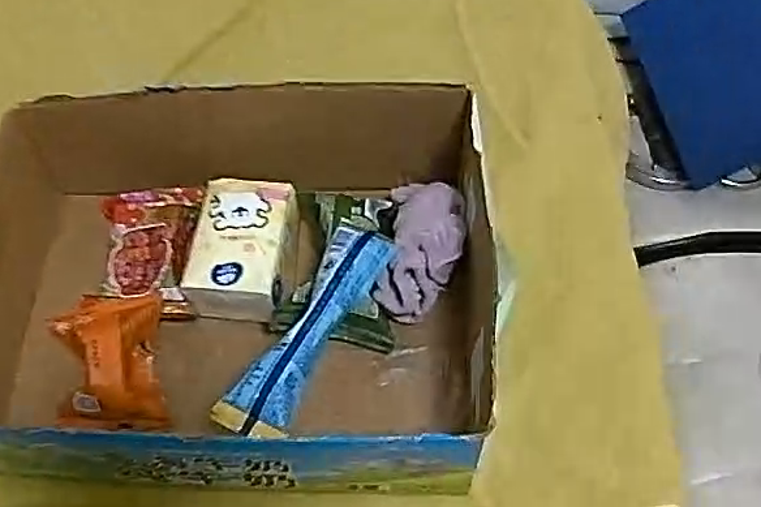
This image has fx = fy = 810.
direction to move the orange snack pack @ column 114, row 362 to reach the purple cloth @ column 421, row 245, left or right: right
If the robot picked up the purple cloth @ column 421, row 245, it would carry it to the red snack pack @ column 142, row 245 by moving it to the left in the frame.
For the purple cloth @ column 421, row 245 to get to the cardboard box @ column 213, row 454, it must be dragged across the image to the left.
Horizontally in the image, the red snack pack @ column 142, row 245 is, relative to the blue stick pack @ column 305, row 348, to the left.
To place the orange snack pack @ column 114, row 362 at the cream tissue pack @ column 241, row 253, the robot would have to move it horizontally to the right in the image.
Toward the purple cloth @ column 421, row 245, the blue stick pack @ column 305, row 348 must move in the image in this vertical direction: up.
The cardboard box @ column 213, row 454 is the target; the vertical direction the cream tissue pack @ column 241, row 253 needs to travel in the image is down.
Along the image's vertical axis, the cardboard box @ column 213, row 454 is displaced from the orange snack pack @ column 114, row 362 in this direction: down.
